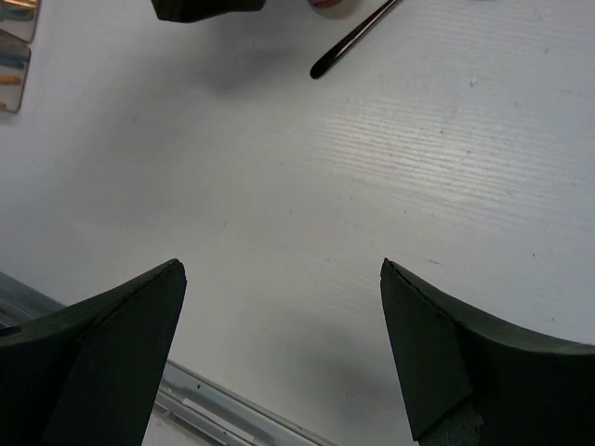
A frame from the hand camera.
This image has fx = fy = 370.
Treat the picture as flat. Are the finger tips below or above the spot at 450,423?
In the picture, the finger tips are above the spot at 450,423.
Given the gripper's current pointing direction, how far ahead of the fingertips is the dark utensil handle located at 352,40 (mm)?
Around 208 mm forward.
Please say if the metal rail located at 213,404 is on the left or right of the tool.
Left, as far as I can tell.
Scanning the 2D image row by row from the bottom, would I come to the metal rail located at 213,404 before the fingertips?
Yes.
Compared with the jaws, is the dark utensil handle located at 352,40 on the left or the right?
right
